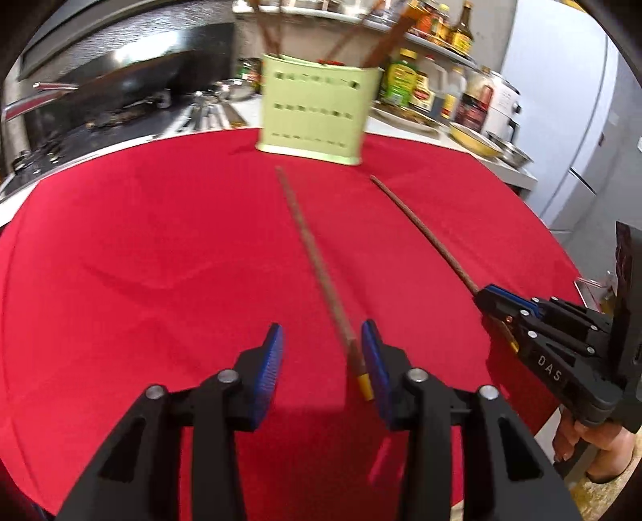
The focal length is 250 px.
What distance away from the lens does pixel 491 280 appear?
20.4 centimetres

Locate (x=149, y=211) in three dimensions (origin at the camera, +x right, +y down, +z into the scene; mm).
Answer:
(-167, -57, 195)

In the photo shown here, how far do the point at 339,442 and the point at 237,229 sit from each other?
17.1 centimetres

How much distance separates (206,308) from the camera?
5.73 inches

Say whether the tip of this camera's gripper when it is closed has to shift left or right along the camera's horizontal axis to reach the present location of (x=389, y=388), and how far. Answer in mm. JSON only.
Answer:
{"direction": "right", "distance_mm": 23}

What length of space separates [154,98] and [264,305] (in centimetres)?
63.1

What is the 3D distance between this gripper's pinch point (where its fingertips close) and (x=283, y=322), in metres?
0.029

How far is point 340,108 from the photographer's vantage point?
0.247 metres

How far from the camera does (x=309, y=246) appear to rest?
0.633 ft

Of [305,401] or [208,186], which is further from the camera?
[208,186]

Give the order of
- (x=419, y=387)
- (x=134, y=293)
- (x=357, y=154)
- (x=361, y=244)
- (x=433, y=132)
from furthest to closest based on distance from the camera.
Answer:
(x=433, y=132)
(x=357, y=154)
(x=361, y=244)
(x=134, y=293)
(x=419, y=387)

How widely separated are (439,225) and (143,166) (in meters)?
0.381

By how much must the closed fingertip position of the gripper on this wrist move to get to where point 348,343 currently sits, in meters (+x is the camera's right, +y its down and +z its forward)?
(0.017, 0.010, 0.015)

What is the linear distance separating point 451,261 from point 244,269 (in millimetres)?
180

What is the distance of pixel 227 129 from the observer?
1.129 feet

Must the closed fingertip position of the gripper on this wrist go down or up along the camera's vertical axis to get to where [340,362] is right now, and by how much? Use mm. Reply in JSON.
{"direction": "down", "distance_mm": 19}

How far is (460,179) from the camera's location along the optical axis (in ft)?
1.150

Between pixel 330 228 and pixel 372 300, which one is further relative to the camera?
pixel 330 228

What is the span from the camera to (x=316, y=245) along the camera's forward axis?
0.195 meters

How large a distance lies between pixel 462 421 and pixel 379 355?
0.043m

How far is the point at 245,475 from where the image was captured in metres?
0.087

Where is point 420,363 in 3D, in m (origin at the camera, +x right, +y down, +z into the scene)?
(0.065, 0.060, 0.142)

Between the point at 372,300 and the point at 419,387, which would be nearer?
the point at 419,387

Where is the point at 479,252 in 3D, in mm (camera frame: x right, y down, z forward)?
(173, -19, 229)

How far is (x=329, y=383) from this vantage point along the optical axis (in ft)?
0.420

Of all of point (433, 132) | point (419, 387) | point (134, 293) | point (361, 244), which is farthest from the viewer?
point (433, 132)

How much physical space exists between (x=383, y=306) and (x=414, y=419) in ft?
0.352
